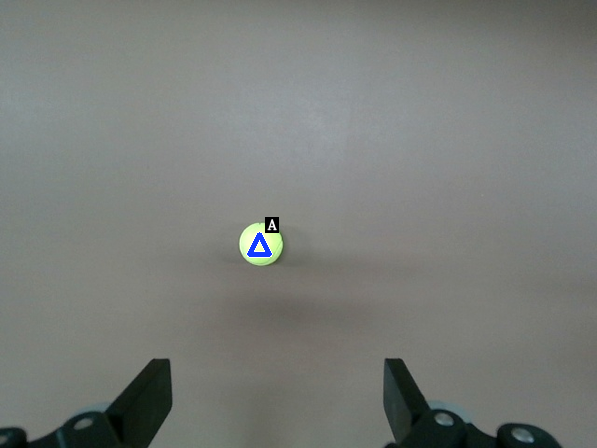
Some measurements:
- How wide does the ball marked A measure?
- Maybe 6.5 cm.
